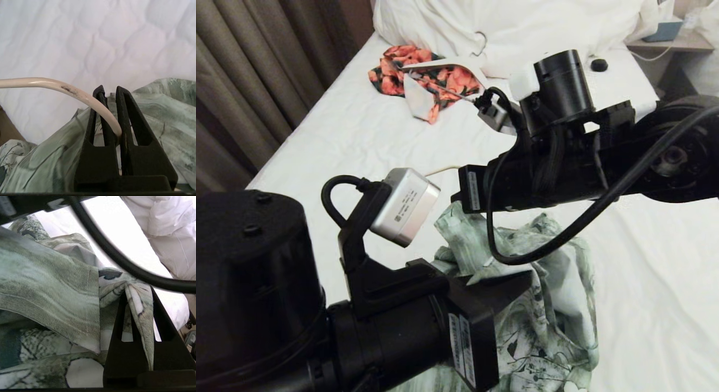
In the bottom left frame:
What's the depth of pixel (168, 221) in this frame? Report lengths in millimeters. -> 884
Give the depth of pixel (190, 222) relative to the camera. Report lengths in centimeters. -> 89.9
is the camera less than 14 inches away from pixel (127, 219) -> no
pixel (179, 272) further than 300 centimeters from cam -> no
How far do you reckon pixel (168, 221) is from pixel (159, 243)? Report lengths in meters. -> 0.171
